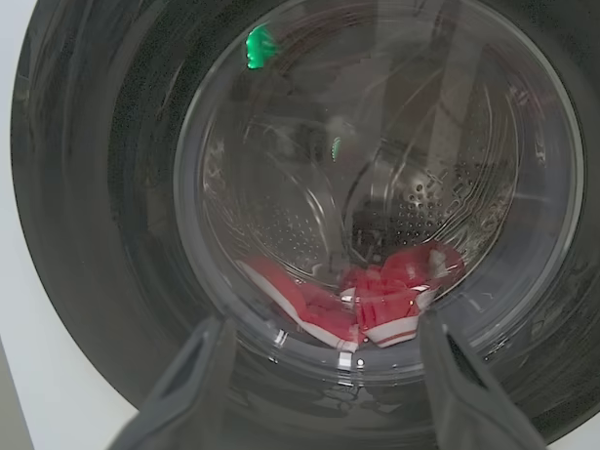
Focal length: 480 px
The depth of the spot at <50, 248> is 295 mm.
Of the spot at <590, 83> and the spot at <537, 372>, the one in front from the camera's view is the spot at <590, 83>.
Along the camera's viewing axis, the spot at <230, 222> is 357 mm out.
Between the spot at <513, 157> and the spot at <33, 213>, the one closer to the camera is the spot at <33, 213>.
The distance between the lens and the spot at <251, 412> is 356 mm.
